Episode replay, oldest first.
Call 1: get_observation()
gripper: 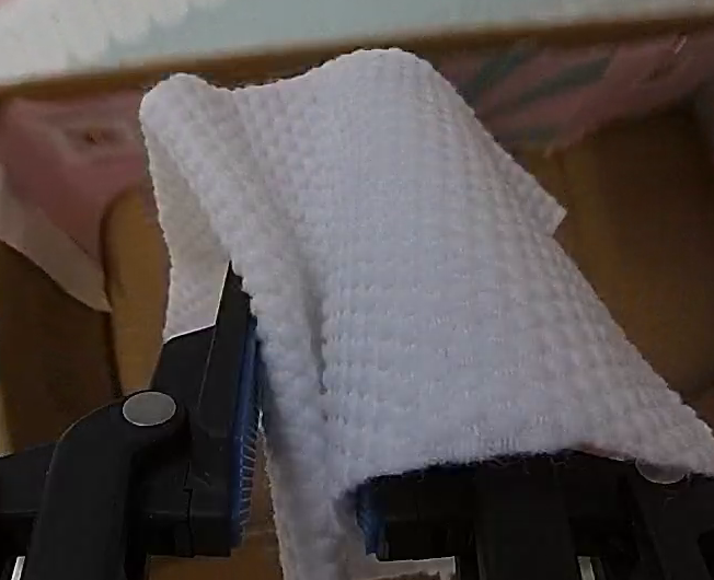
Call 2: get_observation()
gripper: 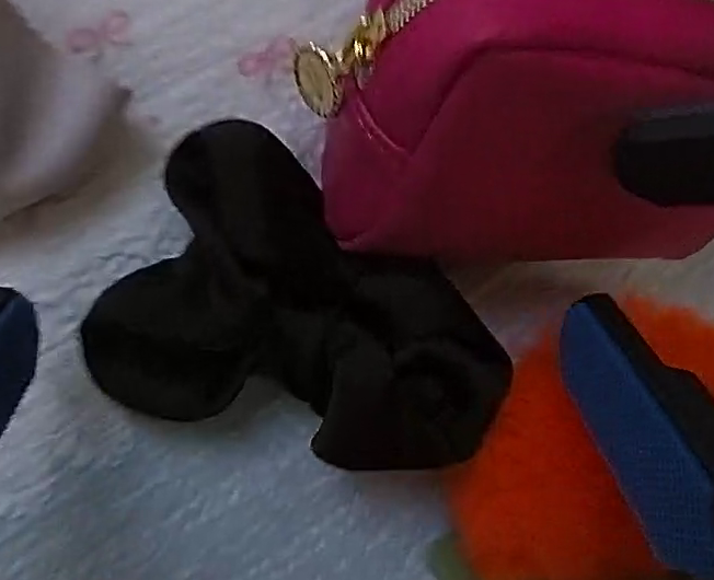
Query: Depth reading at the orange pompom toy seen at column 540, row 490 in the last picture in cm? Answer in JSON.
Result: {"result_cm": 12.6}
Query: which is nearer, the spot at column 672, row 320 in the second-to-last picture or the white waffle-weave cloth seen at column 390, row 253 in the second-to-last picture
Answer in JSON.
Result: {"result": "white waffle-weave cloth seen at column 390, row 253 in the second-to-last picture"}
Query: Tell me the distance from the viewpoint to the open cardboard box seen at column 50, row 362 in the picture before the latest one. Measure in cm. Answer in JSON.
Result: {"result_cm": 21.8}
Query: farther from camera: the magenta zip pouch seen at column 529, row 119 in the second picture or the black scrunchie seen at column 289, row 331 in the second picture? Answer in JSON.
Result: {"result": "black scrunchie"}
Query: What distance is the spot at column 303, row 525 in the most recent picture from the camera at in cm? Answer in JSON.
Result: {"result_cm": 15.4}
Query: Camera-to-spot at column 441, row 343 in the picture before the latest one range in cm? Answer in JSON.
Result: {"result_cm": 8.9}
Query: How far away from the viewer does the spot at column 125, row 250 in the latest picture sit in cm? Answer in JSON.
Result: {"result_cm": 14.5}
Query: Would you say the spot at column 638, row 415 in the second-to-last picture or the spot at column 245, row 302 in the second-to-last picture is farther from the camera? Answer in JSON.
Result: {"result": "spot at column 245, row 302 in the second-to-last picture"}
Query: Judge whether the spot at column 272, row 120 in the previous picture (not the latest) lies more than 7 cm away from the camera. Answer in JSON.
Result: {"result": true}
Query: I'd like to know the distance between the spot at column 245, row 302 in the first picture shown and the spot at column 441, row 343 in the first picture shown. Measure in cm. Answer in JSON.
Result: {"result_cm": 3.3}
